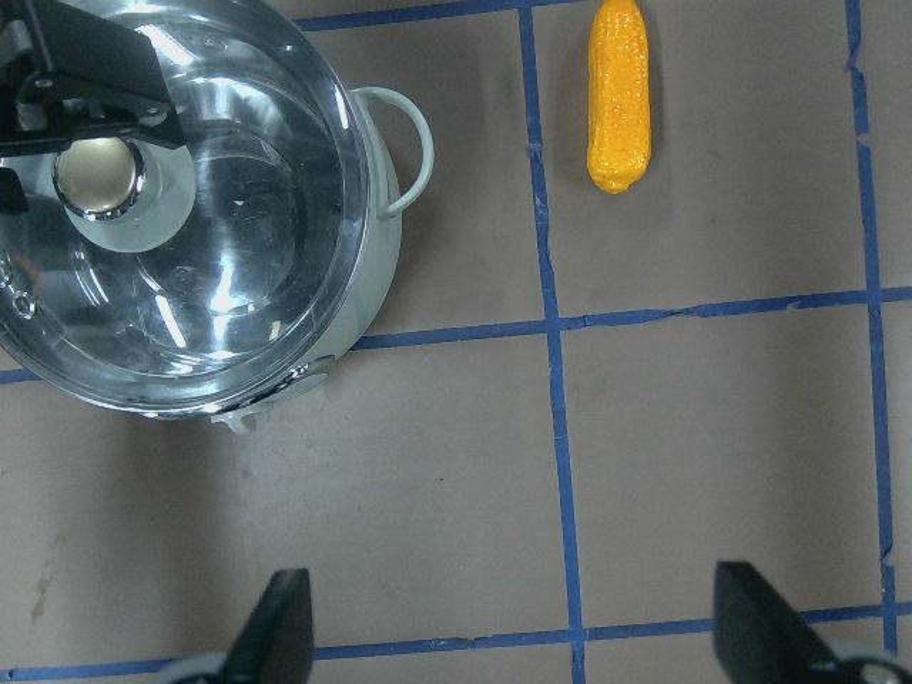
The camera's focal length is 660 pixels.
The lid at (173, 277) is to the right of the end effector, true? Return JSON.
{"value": false}

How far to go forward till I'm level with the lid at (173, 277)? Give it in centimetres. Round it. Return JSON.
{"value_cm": 28}

